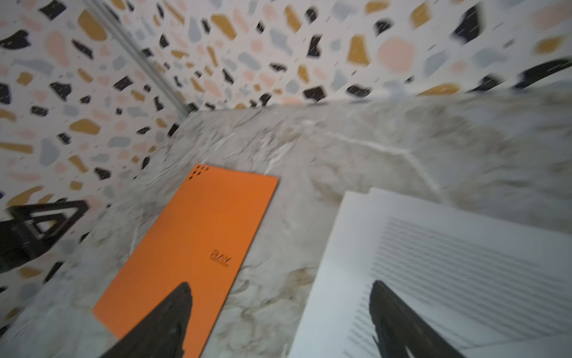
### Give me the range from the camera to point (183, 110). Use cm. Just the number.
74.1

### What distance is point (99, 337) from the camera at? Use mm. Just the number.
332

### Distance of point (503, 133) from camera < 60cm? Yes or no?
yes

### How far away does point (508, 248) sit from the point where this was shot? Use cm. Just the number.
19.1

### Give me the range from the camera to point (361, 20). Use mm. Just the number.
326

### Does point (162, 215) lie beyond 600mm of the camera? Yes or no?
no

